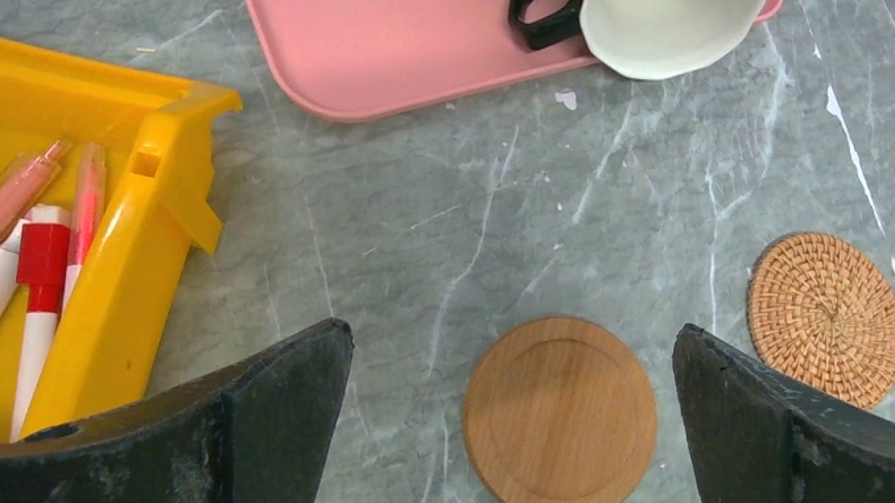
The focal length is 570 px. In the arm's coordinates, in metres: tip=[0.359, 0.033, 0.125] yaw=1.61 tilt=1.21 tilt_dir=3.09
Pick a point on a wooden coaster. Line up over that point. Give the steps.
Wooden coaster: pixel (559, 405)
Going straight down, the gripper lands at: (457, 378)
Error right in the picture: about 0.046 m
Error up in the picture: about -0.011 m
Picture right, in the arm's axes = (cos(yaw), sin(yaw)) = (cos(1.61), sin(1.61)) = (-0.039, 0.999)
Picture up, in the arm's axes = (-sin(yaw), cos(yaw)) = (-0.999, -0.039)
Move = error right * picture right + error up * picture up = 0.046 * (-0.039, 0.999) + (-0.011) * (-0.999, -0.039) = (0.009, 0.046) m
Goal = tip + move = (0.359, 0.033) + (0.009, 0.046) = (0.368, 0.079) m
Length of the move = sqrt(0.009^2 + 0.046^2) = 0.047 m
Lined up to begin with (within 0.02 m)? 0.047 >= 0.02, so no
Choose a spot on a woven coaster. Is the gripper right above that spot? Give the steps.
Woven coaster: pixel (823, 305)
Going straight down, the gripper lands at: (457, 378)
Error right in the picture: about 0.196 m
Error up in the picture: about 0.047 m
Picture right, in the arm's axes = (cos(yaw), sin(yaw)) = (cos(1.61), sin(1.61)) = (-0.039, 0.999)
Picture up, in the arm's axes = (-sin(yaw), cos(yaw)) = (-0.999, -0.039)
Move = error right * picture right + error up * picture up = 0.196 * (-0.039, 0.999) + 0.047 * (-0.999, -0.039) = (-0.055, 0.194) m
Goal = tip + move = (0.359, 0.033) + (-0.055, 0.194) = (0.304, 0.227) m
Length of the move = sqrt((-0.055)^2 + 0.194^2) = 0.202 m
Lined up (within 0.02 m)? 0.202 >= 0.02, so no
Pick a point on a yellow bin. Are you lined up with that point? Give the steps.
Yellow bin: pixel (49, 95)
Going straight down, the gripper lands at: (457, 378)
Error right in the picture: about -0.160 m
Error up in the picture: about 0.090 m
Picture right, in the arm's axes = (cos(yaw), sin(yaw)) = (cos(1.61), sin(1.61)) = (-0.039, 0.999)
Picture up, in the arm's axes = (-sin(yaw), cos(yaw)) = (-0.999, -0.039)
Move = error right * picture right + error up * picture up = -0.160 * (-0.039, 0.999) + 0.090 * (-0.999, -0.039) = (-0.084, -0.163) m
Goal = tip + move = (0.359, 0.033) + (-0.084, -0.163) = (0.275, -0.130) m
Length of the move = sqrt((-0.084)^2 + (-0.163)^2) = 0.183 m
Lined up (within 0.02 m)? 0.183 >= 0.02, so no
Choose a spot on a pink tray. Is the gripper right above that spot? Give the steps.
Pink tray: pixel (383, 29)
Going straight down, the gripper lands at: (457, 378)
Error right in the picture: about -0.047 m
Error up in the picture: about 0.169 m
Picture right, in the arm's axes = (cos(yaw), sin(yaw)) = (cos(1.61), sin(1.61)) = (-0.039, 0.999)
Picture up, in the arm's axes = (-sin(yaw), cos(yaw)) = (-0.999, -0.039)
Move = error right * picture right + error up * picture up = -0.047 * (-0.039, 0.999) + 0.169 * (-0.999, -0.039) = (-0.167, -0.054) m
Goal = tip + move = (0.359, 0.033) + (-0.167, -0.054) = (0.192, -0.021) m
Length of the move = sqrt((-0.167)^2 + (-0.054)^2) = 0.176 m
Lined up (within 0.02 m)? 0.176 >= 0.02, so no
